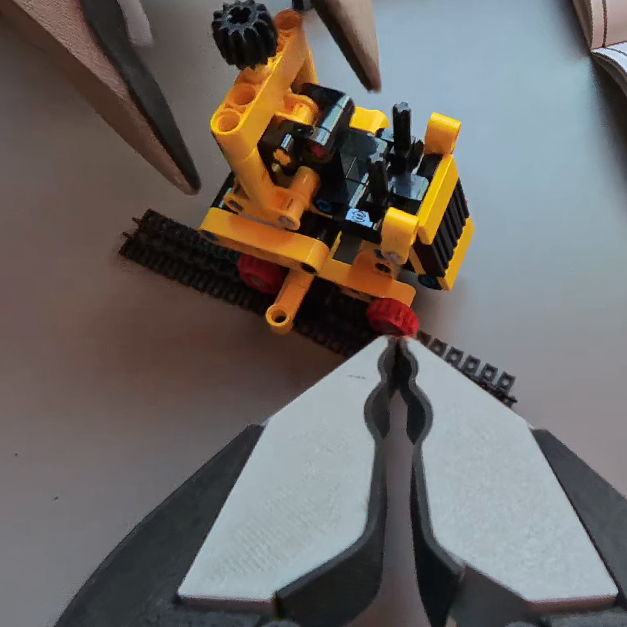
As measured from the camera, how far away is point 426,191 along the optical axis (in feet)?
0.410

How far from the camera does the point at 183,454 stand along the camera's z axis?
0.166 meters

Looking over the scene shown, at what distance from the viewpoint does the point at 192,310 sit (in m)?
0.186

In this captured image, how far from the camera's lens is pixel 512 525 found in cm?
6.5

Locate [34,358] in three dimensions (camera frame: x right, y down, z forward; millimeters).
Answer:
(-100, 20, 194)

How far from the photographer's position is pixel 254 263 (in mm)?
160

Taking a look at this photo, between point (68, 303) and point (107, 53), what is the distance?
0.103 meters

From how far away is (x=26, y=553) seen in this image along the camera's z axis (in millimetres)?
166

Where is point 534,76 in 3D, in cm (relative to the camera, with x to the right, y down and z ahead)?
(9.1, -9.4, 19.0)

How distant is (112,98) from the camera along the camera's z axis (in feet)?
0.427

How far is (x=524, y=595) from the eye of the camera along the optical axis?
5.5 centimetres

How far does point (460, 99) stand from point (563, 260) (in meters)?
0.079

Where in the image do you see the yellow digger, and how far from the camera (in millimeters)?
(325, 191), 131 millimeters

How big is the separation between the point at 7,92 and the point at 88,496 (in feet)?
0.587
